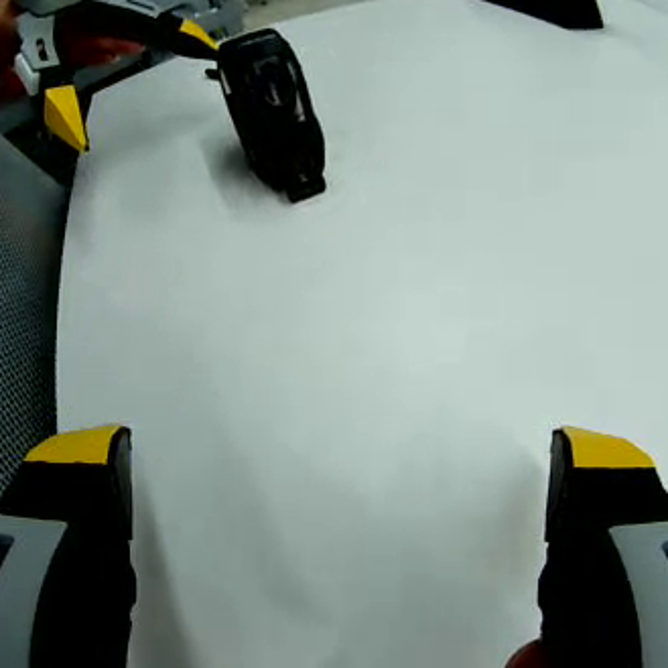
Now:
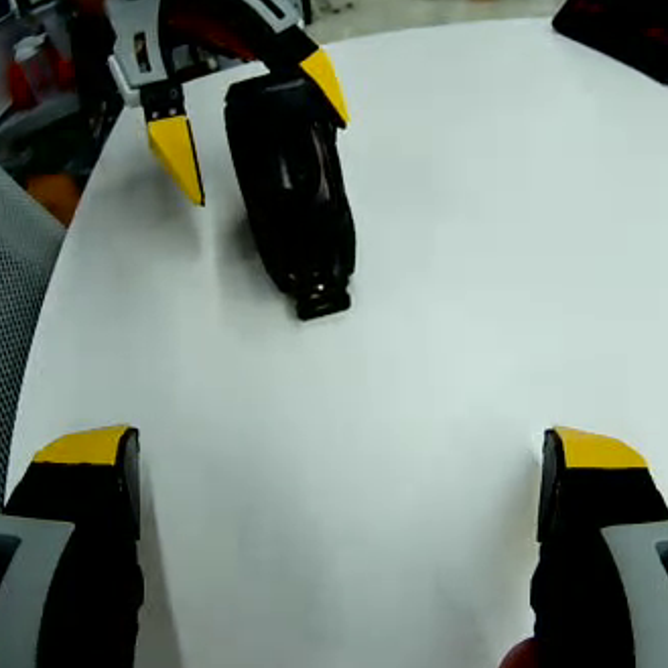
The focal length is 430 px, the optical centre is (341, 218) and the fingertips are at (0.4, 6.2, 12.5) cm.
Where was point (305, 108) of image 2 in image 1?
[278, 52]
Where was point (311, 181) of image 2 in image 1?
[291, 103]
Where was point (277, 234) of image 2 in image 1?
[264, 146]
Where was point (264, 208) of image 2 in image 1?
[260, 125]
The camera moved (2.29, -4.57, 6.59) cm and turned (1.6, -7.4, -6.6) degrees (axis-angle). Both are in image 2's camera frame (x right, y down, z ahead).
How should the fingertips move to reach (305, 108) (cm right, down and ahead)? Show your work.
Match in image 1: (278, 52)
Lens distortion: small
Without the rotation = (278, 52) rotated by (-1.6, 7.4, 6.6) degrees = (353, 64)
Shift in x = 353 - 305 = 48 px
Pixels from centre = 353 - 341 = 12 px
Depth = (focal length * move right - pixels from centre * move ahead) / shift = (430 * 2.29 - 12 * 6.59) / 48 = (984.7 - 79.08) / 48 = 905.62 / 48 = 18.9 cm
Right of the camera: about -1.6 cm
Down from the camera: about -5.0 cm
Offset = (right, down, depth) - fingertips = (-1.6, -5.0, 18.9) - (0.4, 6.2, 12.5) = (-2.0, -11.2, 6.4) cm
Between the fingers? no
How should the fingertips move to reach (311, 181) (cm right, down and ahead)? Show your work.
Match in image 1: (291, 103)
Lens distortion: too large to triangulate
Depth: about 18.1 cm
Right of the camera = (x - centre x) * depth / focal length = (311 - 341) * 18.1 / 430 = -1.3 cm
Down from the camera = (y - centre y) * depth / focal length = (181 - 218) * 18.1 / 430 = -1.6 cm
Offset = (right, down, depth) - fingertips = (-1.3, -1.6, 18.1) - (0.4, 6.2, 12.5) = (-1.7, -7.8, 5.6) cm
Between the fingers? no
